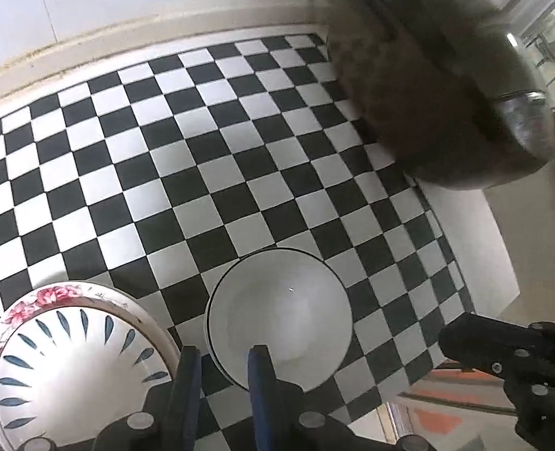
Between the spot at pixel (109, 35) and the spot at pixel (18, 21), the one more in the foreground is the spot at pixel (18, 21).
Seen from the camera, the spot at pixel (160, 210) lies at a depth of 0.337 m.
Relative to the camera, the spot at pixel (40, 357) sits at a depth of 0.234 m.
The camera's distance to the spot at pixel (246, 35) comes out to 0.461 m.
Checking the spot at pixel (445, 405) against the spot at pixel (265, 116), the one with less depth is the spot at pixel (265, 116).
